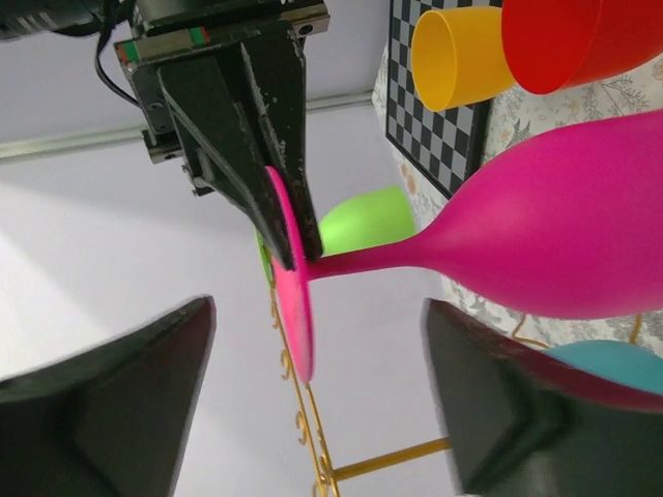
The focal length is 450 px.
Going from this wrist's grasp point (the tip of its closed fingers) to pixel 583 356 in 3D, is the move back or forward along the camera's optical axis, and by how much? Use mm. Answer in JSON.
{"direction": "forward", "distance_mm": 168}

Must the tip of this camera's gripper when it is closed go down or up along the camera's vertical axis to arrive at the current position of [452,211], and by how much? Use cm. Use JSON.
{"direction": "up", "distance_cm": 3.4}

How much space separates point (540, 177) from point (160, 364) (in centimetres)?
13.2

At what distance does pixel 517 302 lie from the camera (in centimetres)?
16.5

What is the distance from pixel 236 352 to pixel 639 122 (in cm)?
72.8

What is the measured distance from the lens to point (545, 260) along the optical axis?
0.151 m

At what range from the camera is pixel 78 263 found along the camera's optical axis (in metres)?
0.835

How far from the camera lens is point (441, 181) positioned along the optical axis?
0.732 metres

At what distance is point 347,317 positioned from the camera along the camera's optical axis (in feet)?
2.745

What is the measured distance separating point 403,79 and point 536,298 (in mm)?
707

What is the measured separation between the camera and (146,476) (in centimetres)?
9.5

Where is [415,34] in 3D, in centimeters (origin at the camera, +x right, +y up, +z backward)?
(7.7, 19.5, -40.8)

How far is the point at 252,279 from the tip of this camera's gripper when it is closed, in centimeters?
71.2

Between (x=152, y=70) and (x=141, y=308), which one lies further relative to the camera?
(x=141, y=308)

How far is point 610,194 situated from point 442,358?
80 mm

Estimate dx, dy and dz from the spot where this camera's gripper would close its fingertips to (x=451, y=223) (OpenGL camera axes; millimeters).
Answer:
(48, 29, -12)

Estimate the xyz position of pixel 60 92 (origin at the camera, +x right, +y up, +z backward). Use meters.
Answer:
(-0.501, 0.288, -0.808)

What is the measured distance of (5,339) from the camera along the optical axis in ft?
2.517

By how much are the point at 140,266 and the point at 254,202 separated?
777 millimetres

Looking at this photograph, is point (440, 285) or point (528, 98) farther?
point (440, 285)

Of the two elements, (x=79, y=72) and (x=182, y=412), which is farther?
(x=79, y=72)

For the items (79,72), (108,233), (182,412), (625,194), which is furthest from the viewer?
(108,233)

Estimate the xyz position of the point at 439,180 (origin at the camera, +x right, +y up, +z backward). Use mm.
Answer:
(177, 112, -737)

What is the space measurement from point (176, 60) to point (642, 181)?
6.32 inches

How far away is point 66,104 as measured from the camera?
836 mm

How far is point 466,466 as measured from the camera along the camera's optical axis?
0.353 feet

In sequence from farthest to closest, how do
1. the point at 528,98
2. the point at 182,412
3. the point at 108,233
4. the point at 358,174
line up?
the point at 358,174 → the point at 108,233 → the point at 528,98 → the point at 182,412
